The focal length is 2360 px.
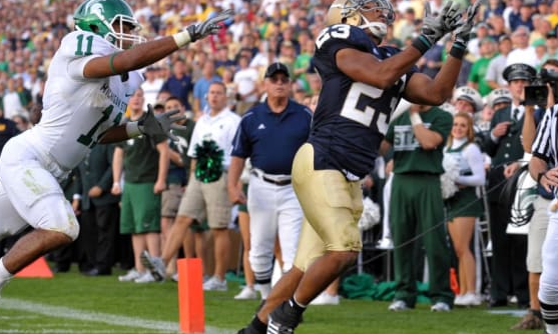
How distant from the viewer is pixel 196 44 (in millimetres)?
42752

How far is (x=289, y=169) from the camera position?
19266 mm

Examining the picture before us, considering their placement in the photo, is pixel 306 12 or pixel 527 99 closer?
pixel 527 99

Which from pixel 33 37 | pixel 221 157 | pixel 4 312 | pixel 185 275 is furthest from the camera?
pixel 33 37

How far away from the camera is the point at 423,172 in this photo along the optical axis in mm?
20197

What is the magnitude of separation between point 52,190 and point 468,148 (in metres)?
8.92

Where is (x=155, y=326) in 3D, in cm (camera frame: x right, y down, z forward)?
(-89, 115, 1703)

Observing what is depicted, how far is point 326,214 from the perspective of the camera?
39.1 ft

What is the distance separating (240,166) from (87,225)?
938 centimetres

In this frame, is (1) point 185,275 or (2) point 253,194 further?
(2) point 253,194

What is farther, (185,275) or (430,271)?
(430,271)

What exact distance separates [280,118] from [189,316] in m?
4.12

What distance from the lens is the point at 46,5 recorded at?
6546cm

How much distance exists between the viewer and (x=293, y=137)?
19358 millimetres

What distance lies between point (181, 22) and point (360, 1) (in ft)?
122

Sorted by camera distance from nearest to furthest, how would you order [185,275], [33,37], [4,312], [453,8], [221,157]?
[453,8] < [185,275] < [4,312] < [221,157] < [33,37]

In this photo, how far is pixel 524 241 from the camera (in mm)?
20943

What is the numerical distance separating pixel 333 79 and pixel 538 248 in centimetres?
535

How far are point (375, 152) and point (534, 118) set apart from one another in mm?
5225

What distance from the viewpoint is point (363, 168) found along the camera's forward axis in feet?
40.1

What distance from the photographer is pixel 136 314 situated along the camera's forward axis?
1887cm

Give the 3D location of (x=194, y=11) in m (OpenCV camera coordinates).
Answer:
(-1.78, -3.30, 49.94)

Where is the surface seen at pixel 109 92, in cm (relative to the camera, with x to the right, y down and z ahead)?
(-97, -43, 1348)
